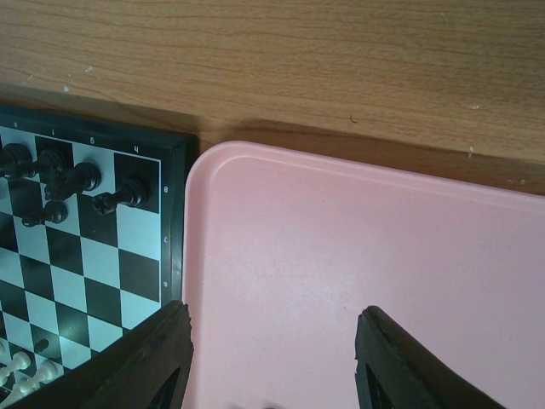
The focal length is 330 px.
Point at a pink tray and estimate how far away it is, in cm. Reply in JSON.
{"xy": [301, 239], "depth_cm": 18.5}
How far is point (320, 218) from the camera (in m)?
0.178
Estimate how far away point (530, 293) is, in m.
0.154
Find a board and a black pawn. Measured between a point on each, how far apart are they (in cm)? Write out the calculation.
Board: pixel (83, 277), depth: about 23.4 cm
Black pawn: pixel (131, 195), depth: about 18.8 cm
Difference in the image plane: about 7.8 cm
Depth difference = 23.4 - 18.8 = 4.6 cm
Straight-line distance = sqrt(difference in the image plane^2 + depth difference^2) = sqrt(7.8^2 + 4.6^2) = 9.1 cm
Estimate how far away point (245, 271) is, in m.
0.204
